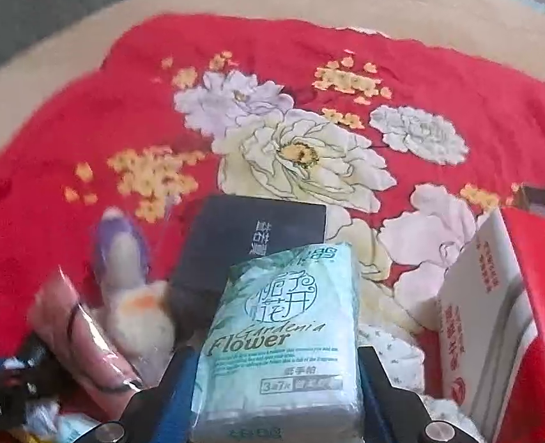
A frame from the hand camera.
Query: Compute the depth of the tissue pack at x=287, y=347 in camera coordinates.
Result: 10.8 centimeters
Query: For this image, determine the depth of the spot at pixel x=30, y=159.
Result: 33.9 centimeters
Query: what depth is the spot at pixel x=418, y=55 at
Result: 53.9 centimeters
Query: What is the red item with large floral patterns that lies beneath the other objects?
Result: It is a red cloth decorated with large flowers.
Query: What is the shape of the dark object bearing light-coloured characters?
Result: Rectangular box shape
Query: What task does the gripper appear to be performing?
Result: The gripper appears to be grasping or handling a pack of tissues.
